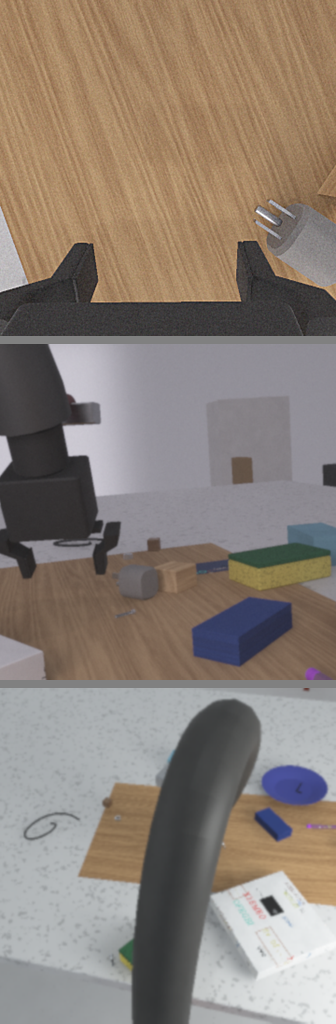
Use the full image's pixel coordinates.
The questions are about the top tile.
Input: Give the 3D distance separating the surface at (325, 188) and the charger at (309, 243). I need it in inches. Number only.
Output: 1.6
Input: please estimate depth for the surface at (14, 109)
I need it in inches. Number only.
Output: 7.4
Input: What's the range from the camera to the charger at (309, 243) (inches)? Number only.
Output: 5.7
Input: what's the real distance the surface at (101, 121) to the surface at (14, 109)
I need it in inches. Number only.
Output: 2.1
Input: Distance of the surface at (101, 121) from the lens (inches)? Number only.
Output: 7.3
